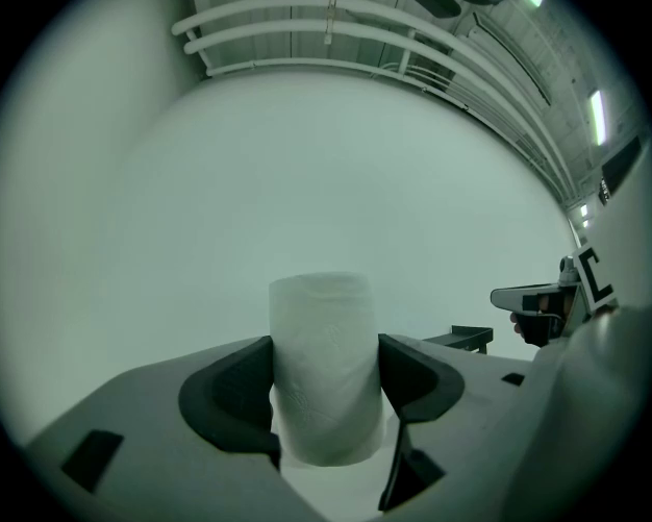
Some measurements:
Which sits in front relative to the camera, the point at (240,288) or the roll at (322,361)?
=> The roll at (322,361).
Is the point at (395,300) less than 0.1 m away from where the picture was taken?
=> No.
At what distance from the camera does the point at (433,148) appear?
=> 0.423 m.
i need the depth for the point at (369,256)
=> 0.293 m.
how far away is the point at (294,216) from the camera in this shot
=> 0.303 m.
